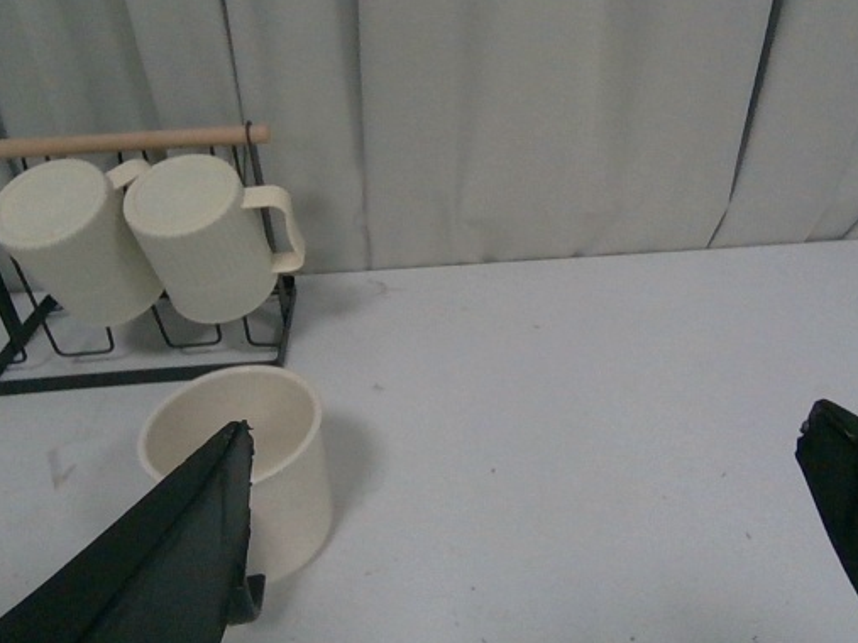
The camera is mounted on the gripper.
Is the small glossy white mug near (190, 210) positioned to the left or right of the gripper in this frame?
left
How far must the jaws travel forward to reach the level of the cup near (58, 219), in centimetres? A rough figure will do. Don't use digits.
thirty centimetres
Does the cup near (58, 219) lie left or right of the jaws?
left
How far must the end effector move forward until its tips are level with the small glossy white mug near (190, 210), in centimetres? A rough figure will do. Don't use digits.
thirty-one centimetres
